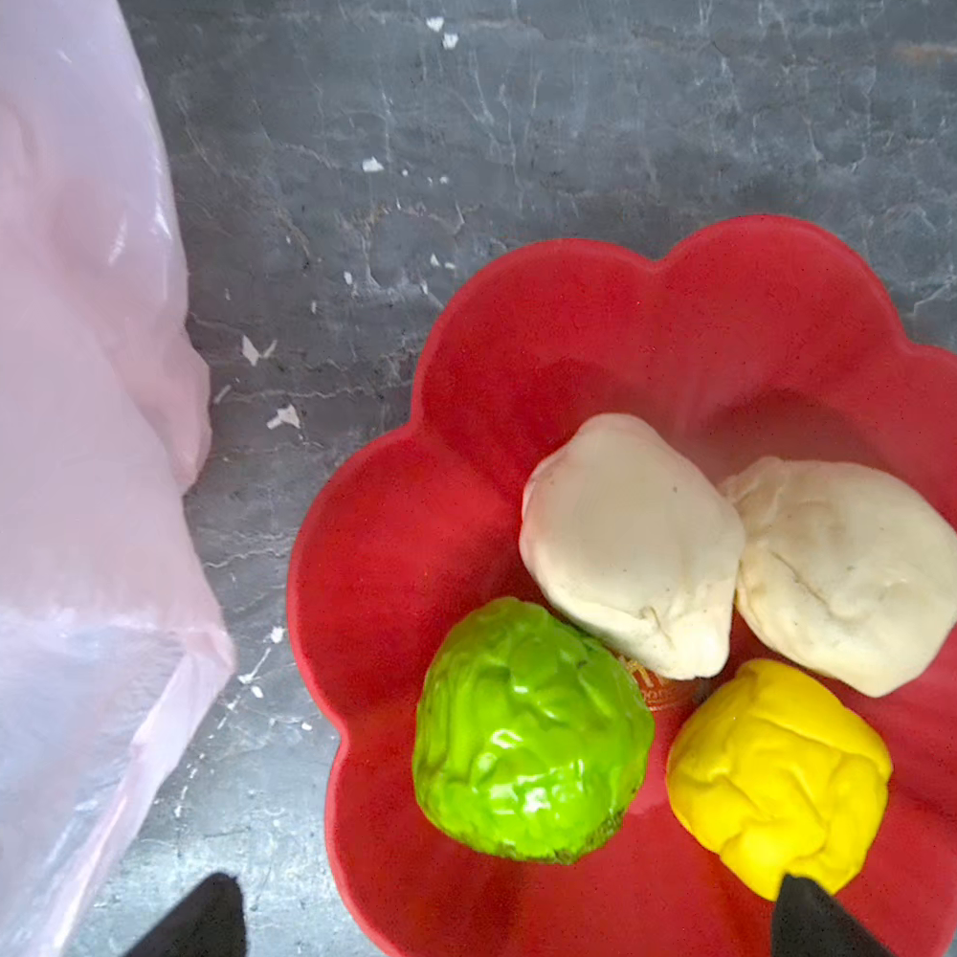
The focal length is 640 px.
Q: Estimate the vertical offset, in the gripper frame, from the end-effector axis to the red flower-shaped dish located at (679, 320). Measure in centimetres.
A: Up: 5.1cm.
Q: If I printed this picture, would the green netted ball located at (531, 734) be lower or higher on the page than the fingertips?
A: Higher.
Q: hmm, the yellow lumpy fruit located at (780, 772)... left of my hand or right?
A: Right.
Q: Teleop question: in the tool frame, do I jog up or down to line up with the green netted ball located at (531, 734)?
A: Down.
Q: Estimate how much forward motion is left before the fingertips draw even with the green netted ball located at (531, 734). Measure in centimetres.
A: 6.9cm.
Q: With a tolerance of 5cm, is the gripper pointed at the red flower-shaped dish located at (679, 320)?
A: No.
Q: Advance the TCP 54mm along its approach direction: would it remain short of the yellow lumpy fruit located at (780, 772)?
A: Yes.
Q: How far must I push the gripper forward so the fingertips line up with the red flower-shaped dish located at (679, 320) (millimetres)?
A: 161mm.
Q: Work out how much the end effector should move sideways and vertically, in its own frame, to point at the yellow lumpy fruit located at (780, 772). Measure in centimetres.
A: Right: 8.4cm, down: 6.2cm.
